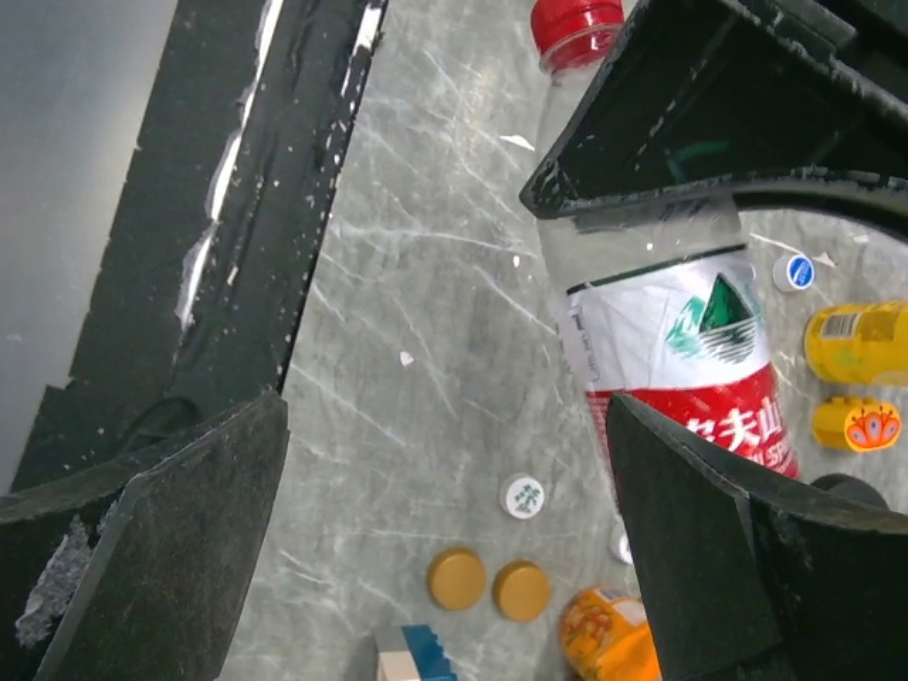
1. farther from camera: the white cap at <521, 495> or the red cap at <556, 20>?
The white cap.
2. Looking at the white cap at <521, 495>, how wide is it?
0.03 m.
